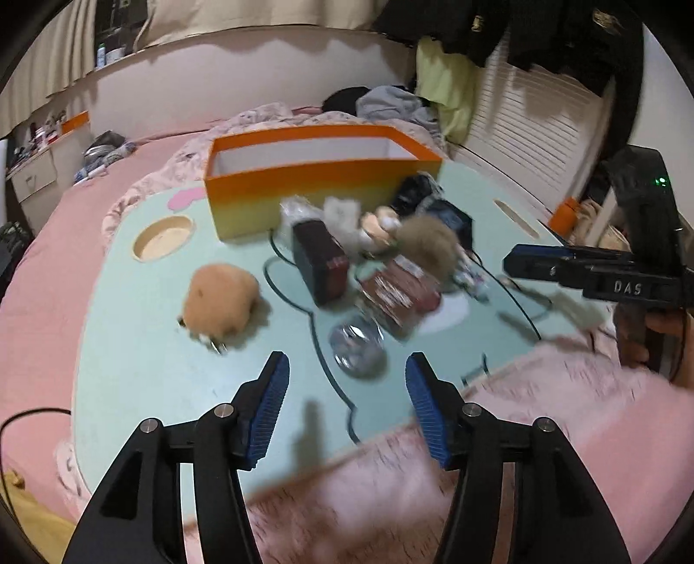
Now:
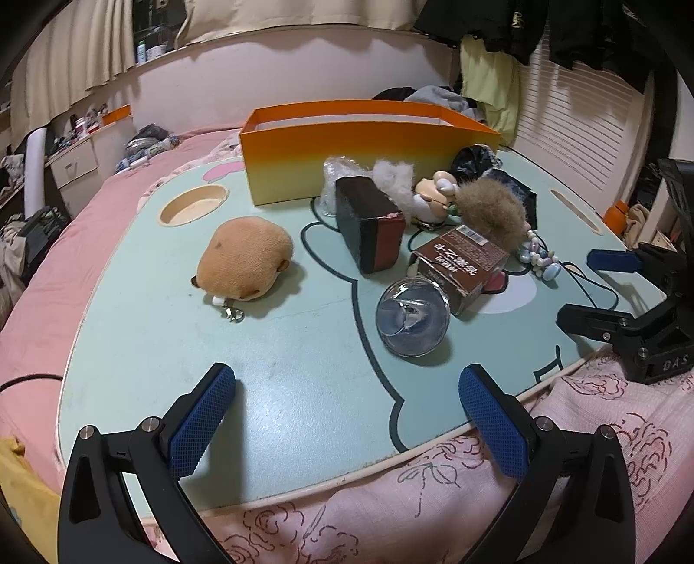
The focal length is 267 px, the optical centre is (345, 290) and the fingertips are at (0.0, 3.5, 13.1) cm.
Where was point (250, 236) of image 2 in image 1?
[225, 285]
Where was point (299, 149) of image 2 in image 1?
[258, 189]
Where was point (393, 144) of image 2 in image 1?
[343, 177]
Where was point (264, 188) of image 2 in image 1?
[228, 225]
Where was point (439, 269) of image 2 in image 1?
[379, 303]
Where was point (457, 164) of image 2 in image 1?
[400, 192]
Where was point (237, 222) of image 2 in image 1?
[212, 270]
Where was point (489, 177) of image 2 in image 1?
[426, 211]
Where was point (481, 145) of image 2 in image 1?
[423, 174]
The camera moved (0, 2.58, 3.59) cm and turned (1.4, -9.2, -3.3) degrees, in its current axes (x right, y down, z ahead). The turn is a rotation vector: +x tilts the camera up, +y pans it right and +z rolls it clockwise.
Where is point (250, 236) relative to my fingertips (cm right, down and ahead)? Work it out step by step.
Match in image 1: (225, 285)
Lens distortion: small
Corrected for the turn = (225, 285) rotated by (-1.4, 9.2, 3.3) degrees = (274, 286)
Parallax in y = 286 - 236 = 50 px
Pixels from centre = 286 - 290 = -4 px
Depth = (focal length * move down - pixels from centre * move ahead) / parallax = (267 * 2.58 - (-4) * 3.59) / 50 = (688.86 - (-14.36)) / 50 = 703.22 / 50 = 14.1 cm
Right of the camera: about -5.3 cm
Down from the camera: about -3.0 cm
From the fingertips = (right, down, depth) - fingertips = (-5.3, -3.0, 14.1) - (0.0, 3.5, 13.1) = (-5.3, -6.5, 1.0) cm
Between the fingers? no
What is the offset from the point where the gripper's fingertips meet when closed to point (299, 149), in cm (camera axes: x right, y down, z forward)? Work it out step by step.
Match in image 1: (258, 189)
Lens distortion: too large to triangulate
Estimated depth: about 18.5 cm
Right of the camera: about -3.5 cm
Down from the camera: about -11.0 cm
From the fingertips = (right, down, depth) - fingertips = (-3.5, -11.0, 18.5) - (0.0, 3.5, 13.1) = (-3.5, -14.5, 5.4) cm
Between the fingers? no
